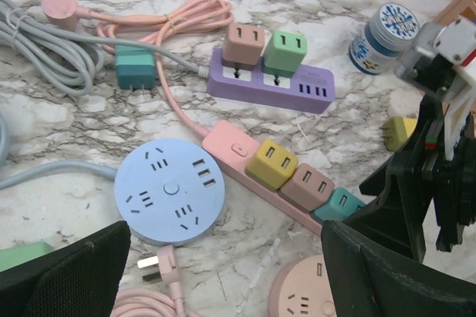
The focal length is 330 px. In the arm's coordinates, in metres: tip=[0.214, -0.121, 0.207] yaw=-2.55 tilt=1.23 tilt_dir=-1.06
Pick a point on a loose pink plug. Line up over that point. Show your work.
Loose pink plug: at (169, 266)
Spot straight below the gripper: (186, 269)
Error right in the image ≈ -0.018 m
Error up in the image ≈ -0.001 m
Image right, in the arm's axes = (cos(yaw), sin(yaw)) = (cos(-2.55), sin(-2.55)) = (-0.830, -0.558)
Image up, in the arm's axes = (-sin(yaw), cos(yaw)) = (0.558, -0.830)
Move = error right × image right + error up × image up = -0.018 × (-0.830, -0.558) + (-0.001) × (0.558, -0.830) = (0.014, 0.011) m
Goal = tip + move = (0.214, -0.121) + (0.014, 0.011) = (0.228, -0.110) m
Distance to move = √(0.014² + 0.011²) = 0.018 m
Lined up to begin with (within 0.02 m)? 0.018 < 0.02, so yes
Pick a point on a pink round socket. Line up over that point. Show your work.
Pink round socket: at (304, 308)
Spot straight below the gripper: (186, 269)
Error right in the image ≈ 0.115 m
Error up in the image ≈ -0.037 m
Image right, in the arm's axes = (cos(yaw), sin(yaw)) = (cos(-2.55), sin(-2.55)) = (-0.830, -0.558)
Image up, in the arm's axes = (-sin(yaw), cos(yaw)) = (0.558, -0.830)
Move = error right × image right + error up × image up = 0.115 × (-0.830, -0.558) + (-0.037) × (0.558, -0.830) = (-0.116, -0.033) m
Goal = tip + move = (0.214, -0.121) + (-0.116, -0.033) = (0.098, -0.154) m
Distance to move = √((-0.116)² + (-0.033)²) = 0.121 m
Lined up to begin with (within 0.02 m)? 0.121 ≥ 0.02, so no
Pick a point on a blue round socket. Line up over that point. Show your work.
Blue round socket: at (169, 190)
Spot straight below the gripper: (186, 269)
Error right in the image ≈ -0.022 m
Error up in the image ≈ 0.073 m
Image right, in the arm's axes = (cos(yaw), sin(yaw)) = (cos(-2.55), sin(-2.55)) = (-0.830, -0.558)
Image up, in the arm's axes = (-sin(yaw), cos(yaw)) = (0.558, -0.830)
Move = error right × image right + error up × image up = -0.022 × (-0.830, -0.558) + 0.073 × (0.558, -0.830) = (0.059, -0.048) m
Goal = tip + move = (0.214, -0.121) + (0.059, -0.048) = (0.273, -0.169) m
Distance to move = √(0.059² + (-0.048)²) = 0.076 m
Lined up to begin with (within 0.02 m)? 0.076 ≥ 0.02, so no
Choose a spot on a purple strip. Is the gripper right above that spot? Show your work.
Purple strip: at (270, 82)
Spot straight below the gripper: (186, 269)
Error right in the image ≈ 0.085 m
Error up in the image ≈ 0.216 m
Image right, in the arm's axes = (cos(yaw), sin(yaw)) = (cos(-2.55), sin(-2.55)) = (-0.830, -0.558)
Image up, in the arm's axes = (-sin(yaw), cos(yaw)) = (0.558, -0.830)
Move = error right × image right + error up × image up = 0.085 × (-0.830, -0.558) + 0.216 × (0.558, -0.830) = (0.050, -0.227) m
Goal = tip + move = (0.214, -0.121) + (0.050, -0.227) = (0.264, -0.348) m
Distance to move = √(0.050² + (-0.227)²) = 0.232 m
Lined up (within 0.02 m)? 0.232 ≥ 0.02, so no
